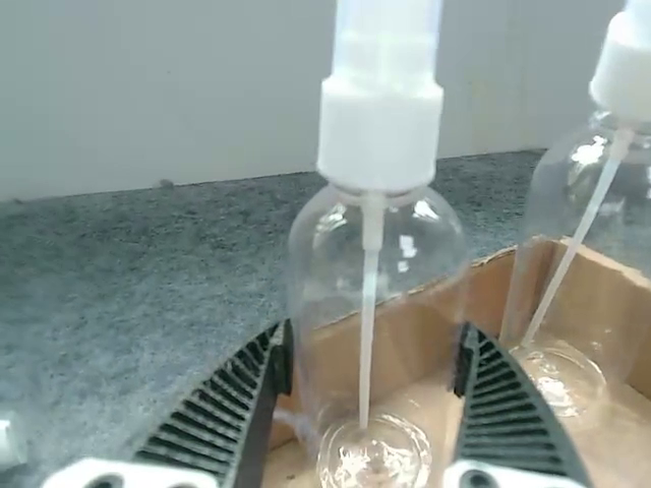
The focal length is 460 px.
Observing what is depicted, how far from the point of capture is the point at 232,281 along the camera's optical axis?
0.23 m

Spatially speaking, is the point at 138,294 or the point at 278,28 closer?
the point at 138,294

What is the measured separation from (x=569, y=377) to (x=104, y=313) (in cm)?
20.2

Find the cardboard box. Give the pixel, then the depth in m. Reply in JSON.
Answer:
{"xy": [498, 306], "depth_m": 0.191}

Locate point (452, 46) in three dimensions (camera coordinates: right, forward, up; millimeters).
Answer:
(78, 311, 134)

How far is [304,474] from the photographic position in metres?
0.15

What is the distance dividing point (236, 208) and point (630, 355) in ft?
0.73

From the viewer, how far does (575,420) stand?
15.9 cm

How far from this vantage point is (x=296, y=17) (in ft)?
0.94

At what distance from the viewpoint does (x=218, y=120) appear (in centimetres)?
31.4

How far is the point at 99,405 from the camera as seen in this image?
174 millimetres

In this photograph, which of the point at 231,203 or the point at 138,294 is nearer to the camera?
the point at 138,294

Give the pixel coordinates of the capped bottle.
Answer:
[376,295]

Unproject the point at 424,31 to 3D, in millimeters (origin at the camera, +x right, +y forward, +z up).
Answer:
(14, 73, 34)

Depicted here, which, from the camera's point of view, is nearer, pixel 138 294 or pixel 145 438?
pixel 145 438

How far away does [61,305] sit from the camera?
223 millimetres

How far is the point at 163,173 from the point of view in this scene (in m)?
0.33

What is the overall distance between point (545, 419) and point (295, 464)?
0.09 meters

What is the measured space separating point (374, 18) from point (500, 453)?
0.247 feet
